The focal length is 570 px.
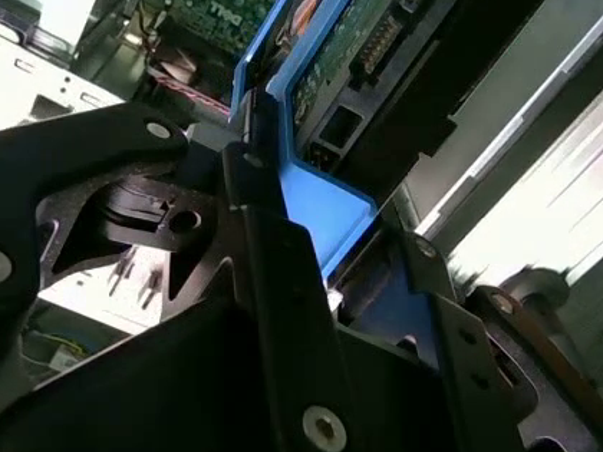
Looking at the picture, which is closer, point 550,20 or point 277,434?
point 277,434

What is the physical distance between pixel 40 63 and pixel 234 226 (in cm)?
24.6

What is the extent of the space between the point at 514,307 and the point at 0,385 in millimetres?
103

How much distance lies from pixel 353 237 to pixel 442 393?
57 millimetres

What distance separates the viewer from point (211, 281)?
0.098 metres

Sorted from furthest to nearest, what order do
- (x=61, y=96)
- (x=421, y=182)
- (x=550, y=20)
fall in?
(x=421, y=182), (x=550, y=20), (x=61, y=96)

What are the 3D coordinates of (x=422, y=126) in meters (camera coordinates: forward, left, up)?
(0.131, -0.028, 0.023)

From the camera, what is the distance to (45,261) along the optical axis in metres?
0.090

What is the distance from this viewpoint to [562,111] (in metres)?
0.319

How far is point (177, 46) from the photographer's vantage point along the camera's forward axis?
0.370 m

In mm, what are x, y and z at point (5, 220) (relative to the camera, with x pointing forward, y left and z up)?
(73, 39, 1)

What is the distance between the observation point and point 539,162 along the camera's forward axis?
348 mm

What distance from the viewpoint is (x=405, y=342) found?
10.8 centimetres

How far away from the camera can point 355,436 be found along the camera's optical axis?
0.229ft

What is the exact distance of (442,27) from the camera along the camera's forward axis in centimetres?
11.9

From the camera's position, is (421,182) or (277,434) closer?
(277,434)

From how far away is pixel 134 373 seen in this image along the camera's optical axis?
0.227 ft

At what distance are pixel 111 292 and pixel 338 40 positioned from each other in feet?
1.620

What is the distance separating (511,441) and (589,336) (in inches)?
75.89

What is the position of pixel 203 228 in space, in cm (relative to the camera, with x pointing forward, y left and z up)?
(11.3, 2.0, 0.0)

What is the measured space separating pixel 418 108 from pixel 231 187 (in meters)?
0.049

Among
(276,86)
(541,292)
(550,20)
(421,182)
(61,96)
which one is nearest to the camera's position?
(276,86)

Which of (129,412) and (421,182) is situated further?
(421,182)
